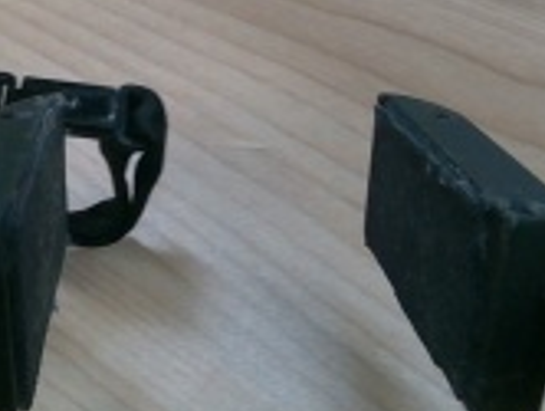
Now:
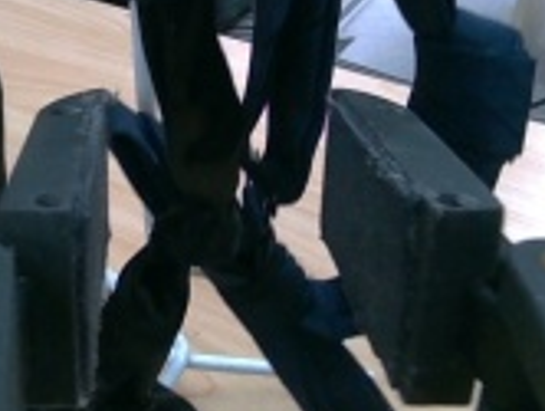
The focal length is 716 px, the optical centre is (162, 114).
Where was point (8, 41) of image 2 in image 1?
out of view
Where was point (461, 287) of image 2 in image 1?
on the gripper
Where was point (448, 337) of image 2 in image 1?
on the gripper
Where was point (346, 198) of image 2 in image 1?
on the gripper
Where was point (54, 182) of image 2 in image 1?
on the gripper
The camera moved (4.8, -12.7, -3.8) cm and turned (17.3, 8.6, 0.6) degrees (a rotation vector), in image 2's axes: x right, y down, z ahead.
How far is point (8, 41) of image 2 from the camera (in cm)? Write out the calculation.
In image 1: out of view, so can't triangulate
Estimated depth ≈ 50.7 cm
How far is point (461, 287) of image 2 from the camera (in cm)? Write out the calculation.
In image 1: it moves with the camera, so can't triangulate
Estimated depth ≈ 7.6 cm
